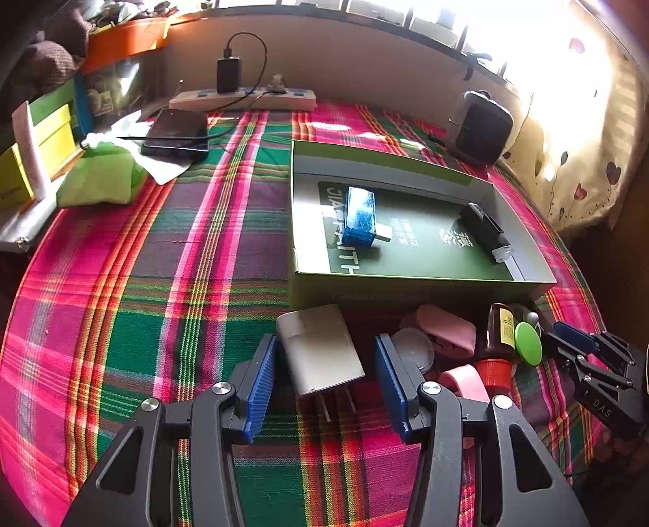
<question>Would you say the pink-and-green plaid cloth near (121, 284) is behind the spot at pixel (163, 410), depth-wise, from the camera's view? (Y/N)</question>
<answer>Y.</answer>
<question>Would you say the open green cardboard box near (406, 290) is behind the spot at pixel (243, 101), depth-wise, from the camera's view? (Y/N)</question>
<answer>N.</answer>
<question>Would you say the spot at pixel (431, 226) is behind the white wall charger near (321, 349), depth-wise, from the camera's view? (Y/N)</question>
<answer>Y.</answer>
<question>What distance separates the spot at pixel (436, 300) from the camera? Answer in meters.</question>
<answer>It's roughly 0.143 meters from the lens.</answer>
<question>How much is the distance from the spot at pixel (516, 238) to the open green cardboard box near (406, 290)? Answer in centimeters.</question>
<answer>About 19.4 centimeters.</answer>
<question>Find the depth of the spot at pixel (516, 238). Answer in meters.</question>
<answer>Somewhere near 0.214 meters.</answer>
